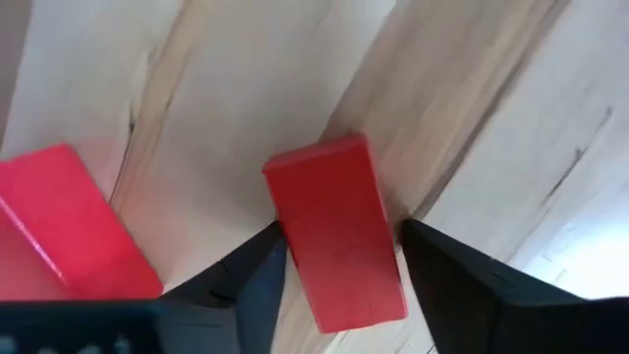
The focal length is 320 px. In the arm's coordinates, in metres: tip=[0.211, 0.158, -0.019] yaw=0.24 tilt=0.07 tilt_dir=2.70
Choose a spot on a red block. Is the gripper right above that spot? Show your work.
Red block: at (319, 176)
Spot straight below the gripper: (351, 232)
Error right in the image ≈ -0.010 m
Error up in the image ≈ 0.025 m
Image right, in the arm's axes = (cos(yaw), sin(yaw)) = (cos(0.24), sin(0.24)) = (0.971, 0.238)
Image up, in the arm's axes = (-sin(yaw), cos(yaw)) = (-0.238, 0.971)
Move = error right · image right + error up · image up = -0.010 · (0.971, 0.238) + 0.025 · (-0.238, 0.971) = (-0.016, 0.022) m
Goal = tip + move = (0.211, 0.158) + (-0.016, 0.022) = (0.195, 0.180) m
Distance to move = √((-0.016)² + 0.022²) = 0.027 m
Lined up (within 0.02 m)? 0.027 ≥ 0.02, so no
